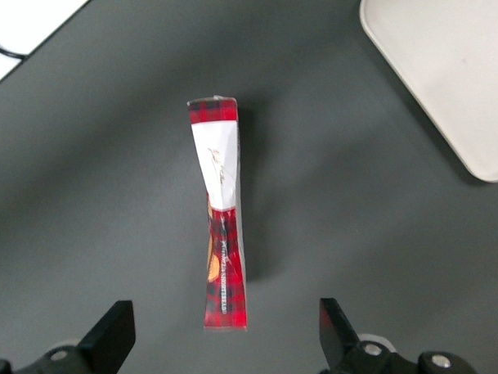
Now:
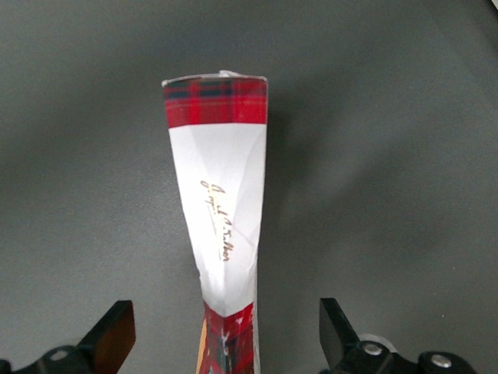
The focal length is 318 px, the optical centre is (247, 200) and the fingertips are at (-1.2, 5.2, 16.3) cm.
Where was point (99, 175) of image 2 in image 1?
[140, 153]
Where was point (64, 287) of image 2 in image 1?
[116, 228]
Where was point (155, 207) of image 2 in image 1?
[175, 171]
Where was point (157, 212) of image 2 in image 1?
[177, 174]
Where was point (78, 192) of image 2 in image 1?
[127, 165]
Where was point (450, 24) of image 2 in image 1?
[350, 54]
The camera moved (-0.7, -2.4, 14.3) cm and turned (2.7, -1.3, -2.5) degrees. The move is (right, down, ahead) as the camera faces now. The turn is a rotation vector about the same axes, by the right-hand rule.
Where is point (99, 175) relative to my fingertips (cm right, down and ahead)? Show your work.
Same point in image 1: (140, 153)
Lens distortion: small
Without the rotation = (140, 153) rotated by (-2.7, 1.3, 2.5) degrees = (150, 164)
Shift in x = 150 − 99 = 51 px
Pixels from centre = 150 − 247 = -97 px
Depth = (focal length × move right − pixels from centre × move ahead) / shift = (318 × (-0.7) − (-97) × 14.3) / 51 = (-222.6 − (-1387.1)) / 51 = 1164.5 / 51 = 22.8 cm
Right of the camera = (x − centre x) × depth / focal length = (99 − 247) × 22.8 / 318 = -10.6 cm
Down from the camera = (y − centre y) × depth / focal length = (175 − 200) × 22.8 / 318 = -1.8 cm
From the fingertips = (right, down, depth) − fingertips = (-10.6, -1.8, 22.8) − (-1.2, 5.2, 16.3) = (-9.4, -7.0, 6.5) cm
Between the fingers? no
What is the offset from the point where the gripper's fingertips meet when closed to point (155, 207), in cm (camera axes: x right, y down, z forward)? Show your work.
Same point in image 1: (175, 171)
Lens distortion: small
Without the rotation = (175, 171) rotated by (-2.7, 1.3, 2.5) degrees = (184, 183)
Shift in x = 184 − 155 = 29 px
Pixels from centre = 184 − 247 = -63 px
Depth = (focal length × move right − pixels from centre × move ahead) / shift = (318 × (-0.7) − (-63) × 14.3) / 29 = (-222.6 − (-900.9)) / 29 = 678.3 / 29 = 23.4 cm
Right of the camera = (x − centre x) × depth / focal length = (155 − 247) × 23.4 / 318 = -6.8 cm
Down from the camera = (y − centre y) × depth / focal length = (207 − 200) × 23.4 / 318 = 0.5 cm
From the fingertips = (right, down, depth) − fingertips = (-6.8, 0.5, 23.4) − (-1.2, 5.2, 16.3) = (-5.6, -4.7, 7.1) cm
Between the fingers? no
